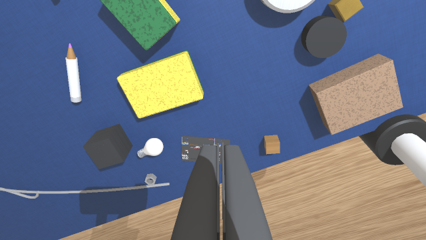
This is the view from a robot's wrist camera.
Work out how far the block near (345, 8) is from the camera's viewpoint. Approx. 31.8 cm.
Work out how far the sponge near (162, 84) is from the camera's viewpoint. Approx. 37.6 cm.
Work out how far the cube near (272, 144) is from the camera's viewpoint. Approx. 42.1 cm.
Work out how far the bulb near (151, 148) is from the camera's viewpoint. Approx. 42.6 cm.
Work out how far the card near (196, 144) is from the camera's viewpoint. Approx. 45.3 cm.
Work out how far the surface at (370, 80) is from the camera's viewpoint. Approx. 34.9 cm.
